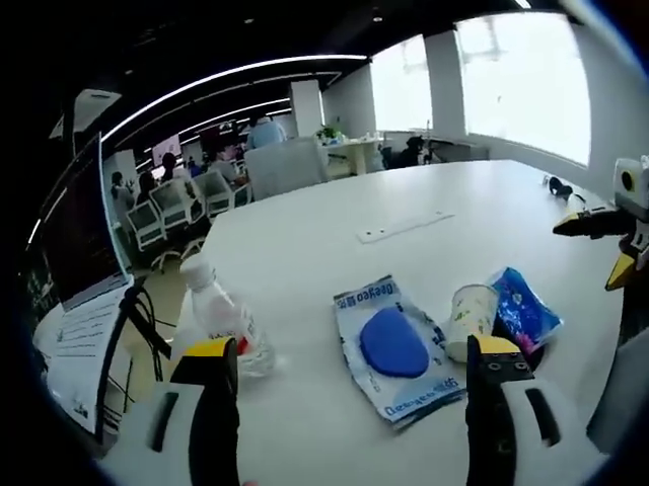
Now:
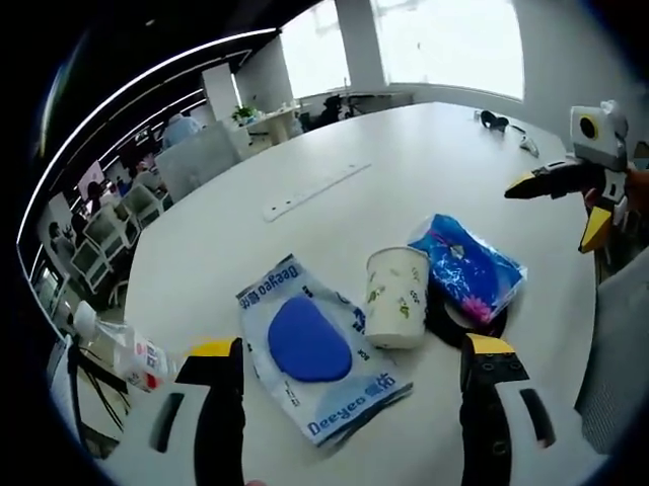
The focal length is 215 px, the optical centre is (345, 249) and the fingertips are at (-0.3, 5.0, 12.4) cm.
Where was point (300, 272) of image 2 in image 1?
[395, 291]
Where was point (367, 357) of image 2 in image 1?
[440, 364]
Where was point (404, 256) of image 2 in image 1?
[486, 292]
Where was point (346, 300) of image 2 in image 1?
[430, 318]
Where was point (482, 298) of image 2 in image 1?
[529, 334]
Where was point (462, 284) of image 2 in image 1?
[517, 322]
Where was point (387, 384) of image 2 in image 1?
[452, 385]
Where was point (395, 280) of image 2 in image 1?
[478, 308]
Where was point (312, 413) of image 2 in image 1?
[390, 399]
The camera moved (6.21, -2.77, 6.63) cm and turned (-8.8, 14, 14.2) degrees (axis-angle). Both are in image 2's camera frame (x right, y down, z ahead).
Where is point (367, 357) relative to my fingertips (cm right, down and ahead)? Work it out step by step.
Same point in image 1: (440, 364)
Lens distortion: too large to triangulate
Estimated depth ≈ 18.9 cm
Right of the camera ≈ 2.2 cm
Down from the camera ≈ 10.5 cm
Offset = (right, down, depth) - fingertips = (2.2, 10.5, 18.9) - (-0.3, 5.0, 12.4) = (2.5, 5.5, 6.5) cm
If I closed now, would that point be between the fingertips? no
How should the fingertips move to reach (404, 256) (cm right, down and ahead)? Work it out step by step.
Same point in image 1: (486, 292)
Lens distortion: large, but it mostly cancels out here
With the camera's turn undone = (486, 292) rotated by (8.8, -14, -14.2) degrees = (421, 230)
Disparity in y = 230 - 256 = -26 px
Pixels from centre = 230 - 249 = -19 px
Depth = (focal length * move down - pixels from centre * move ahead) / disparity = (215 * (-2.77) - (-19) * 6.63) / (-26) = (-595.55 - (-125.97)) / (-26) = -469.58 / (-26) = 18.1 cm
Right of the camera = (x - centre x) * depth / focal length = (404 - 345) * 18.1 / 215 = 5.0 cm
Down from the camera = (y - centre y) * depth / focal length = (256 - 249) * 18.1 / 215 = 0.6 cm
Offset = (right, down, depth) - fingertips = (5.0, 0.6, 18.1) - (-0.3, 5.0, 12.4) = (5.3, -4.4, 5.7) cm
If I closed now, would that point be between the fingertips? no
